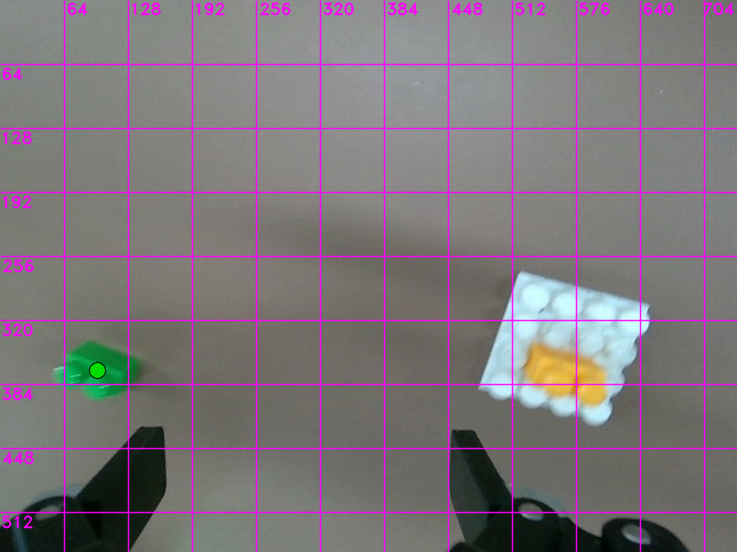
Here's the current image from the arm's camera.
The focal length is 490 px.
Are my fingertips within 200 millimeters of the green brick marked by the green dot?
no
